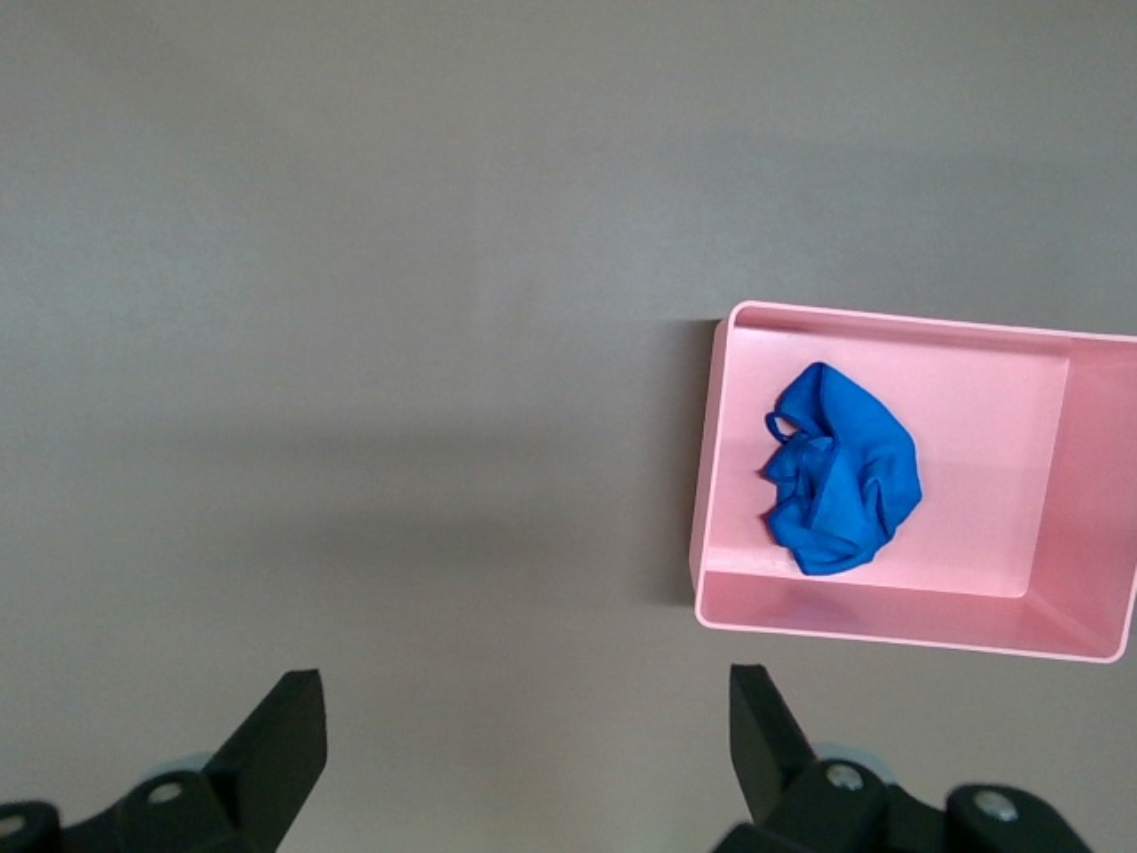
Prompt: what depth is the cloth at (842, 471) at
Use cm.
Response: Looks like 55.0 centimeters.

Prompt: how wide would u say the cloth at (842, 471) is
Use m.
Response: roughly 0.146 meters

